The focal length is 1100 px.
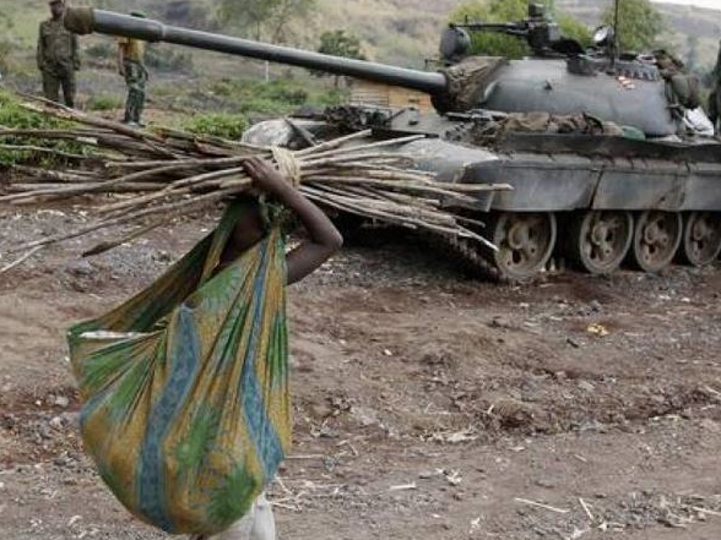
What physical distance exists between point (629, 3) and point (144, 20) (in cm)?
2158

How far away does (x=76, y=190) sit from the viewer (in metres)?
2.85

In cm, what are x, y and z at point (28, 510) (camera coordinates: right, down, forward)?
(-128, 93, 416)

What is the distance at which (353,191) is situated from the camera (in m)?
3.34

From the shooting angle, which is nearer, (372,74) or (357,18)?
(372,74)

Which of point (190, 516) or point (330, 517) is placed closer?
point (190, 516)

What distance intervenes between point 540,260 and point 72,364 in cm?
719

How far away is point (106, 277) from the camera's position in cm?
754

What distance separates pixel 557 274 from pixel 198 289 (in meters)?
7.43

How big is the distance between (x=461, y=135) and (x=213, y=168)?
6541 millimetres

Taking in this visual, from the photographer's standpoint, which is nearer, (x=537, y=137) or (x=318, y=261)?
(x=318, y=261)

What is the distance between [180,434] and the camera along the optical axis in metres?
2.72

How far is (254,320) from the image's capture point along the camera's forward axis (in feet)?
9.17

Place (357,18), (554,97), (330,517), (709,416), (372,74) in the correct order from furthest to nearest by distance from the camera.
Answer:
(357,18), (554,97), (372,74), (709,416), (330,517)

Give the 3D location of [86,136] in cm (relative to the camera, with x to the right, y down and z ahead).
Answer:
(-76, -37, 302)

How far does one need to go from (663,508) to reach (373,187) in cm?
221

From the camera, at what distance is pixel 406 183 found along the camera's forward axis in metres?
3.39

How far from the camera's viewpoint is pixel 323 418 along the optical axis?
5583 millimetres

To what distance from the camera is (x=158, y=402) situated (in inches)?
108

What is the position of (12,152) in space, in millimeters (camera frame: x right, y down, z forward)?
(-3502, -1187, 10865)

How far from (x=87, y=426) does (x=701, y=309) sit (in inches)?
285

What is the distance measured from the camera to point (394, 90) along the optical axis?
51.6 ft

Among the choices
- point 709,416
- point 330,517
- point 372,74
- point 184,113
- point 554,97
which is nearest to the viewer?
point 330,517
